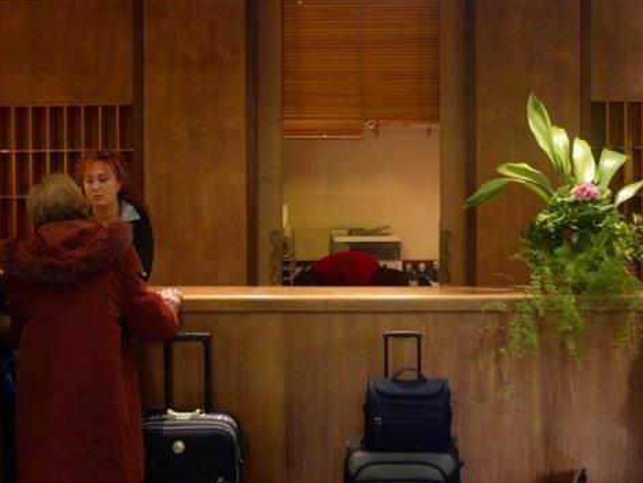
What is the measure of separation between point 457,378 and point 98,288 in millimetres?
1440

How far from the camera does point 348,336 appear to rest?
13.3 feet

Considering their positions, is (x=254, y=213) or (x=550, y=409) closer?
(x=550, y=409)

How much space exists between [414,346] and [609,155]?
1.10 m

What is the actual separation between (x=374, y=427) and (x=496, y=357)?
26.6 inches

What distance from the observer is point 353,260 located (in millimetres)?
5454

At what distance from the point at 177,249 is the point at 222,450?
2.76m

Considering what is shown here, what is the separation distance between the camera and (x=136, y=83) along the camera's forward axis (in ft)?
21.1

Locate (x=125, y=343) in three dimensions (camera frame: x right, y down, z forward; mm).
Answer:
(-673, 353, 3617)

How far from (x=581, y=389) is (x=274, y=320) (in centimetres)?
123

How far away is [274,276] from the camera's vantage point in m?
6.41

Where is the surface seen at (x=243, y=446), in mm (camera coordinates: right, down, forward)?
(-297, 783, 3986)

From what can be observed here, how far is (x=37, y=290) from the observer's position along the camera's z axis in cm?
344

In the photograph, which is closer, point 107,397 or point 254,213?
point 107,397

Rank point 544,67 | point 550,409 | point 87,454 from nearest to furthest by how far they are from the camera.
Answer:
1. point 87,454
2. point 550,409
3. point 544,67

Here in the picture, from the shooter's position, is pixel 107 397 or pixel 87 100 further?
pixel 87 100

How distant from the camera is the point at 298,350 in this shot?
4069 millimetres

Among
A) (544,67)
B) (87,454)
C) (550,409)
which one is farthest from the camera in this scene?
(544,67)

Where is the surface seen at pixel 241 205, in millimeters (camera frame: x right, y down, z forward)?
(-477, -218, 6337)

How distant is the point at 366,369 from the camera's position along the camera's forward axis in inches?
160

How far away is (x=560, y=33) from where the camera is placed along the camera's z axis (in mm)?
6207

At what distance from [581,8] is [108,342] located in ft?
12.9

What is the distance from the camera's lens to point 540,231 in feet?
13.0
